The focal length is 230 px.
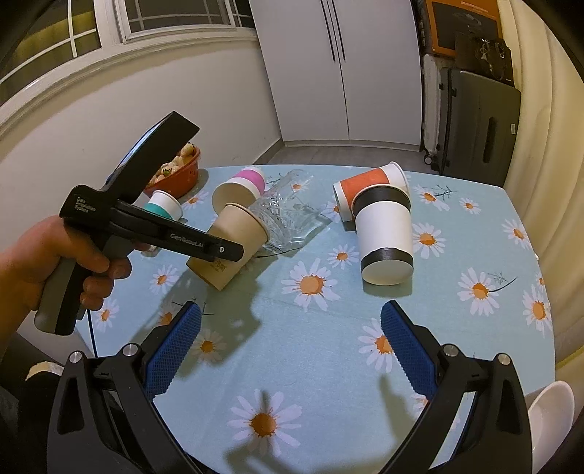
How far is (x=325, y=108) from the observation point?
1.309 metres

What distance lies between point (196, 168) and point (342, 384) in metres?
0.511

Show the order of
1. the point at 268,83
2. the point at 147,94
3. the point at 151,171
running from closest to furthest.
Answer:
the point at 151,171 → the point at 147,94 → the point at 268,83

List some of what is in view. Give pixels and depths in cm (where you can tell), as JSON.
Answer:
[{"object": "window", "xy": [73, 28]}, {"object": "dark suitcase", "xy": [478, 123]}, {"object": "worktop", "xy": [328, 364], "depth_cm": 18.1}, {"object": "cup", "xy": [239, 226], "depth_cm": 24.1}]

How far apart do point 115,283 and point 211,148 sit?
884 mm

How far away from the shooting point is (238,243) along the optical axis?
0.790 feet

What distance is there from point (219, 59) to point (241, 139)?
1.690 feet

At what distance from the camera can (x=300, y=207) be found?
26.9 cm

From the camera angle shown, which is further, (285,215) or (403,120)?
(403,120)

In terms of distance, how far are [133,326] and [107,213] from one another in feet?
0.716

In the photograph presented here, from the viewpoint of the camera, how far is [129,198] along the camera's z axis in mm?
125

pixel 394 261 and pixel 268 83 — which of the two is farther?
pixel 268 83

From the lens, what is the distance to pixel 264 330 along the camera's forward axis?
218mm

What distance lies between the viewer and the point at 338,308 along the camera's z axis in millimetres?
219

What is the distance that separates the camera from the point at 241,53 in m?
0.980

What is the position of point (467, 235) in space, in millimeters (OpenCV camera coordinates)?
(247, -10, 240)

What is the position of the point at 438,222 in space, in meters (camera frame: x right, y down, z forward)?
(0.214, -0.029, 0.269)

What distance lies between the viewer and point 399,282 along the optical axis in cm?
21.4
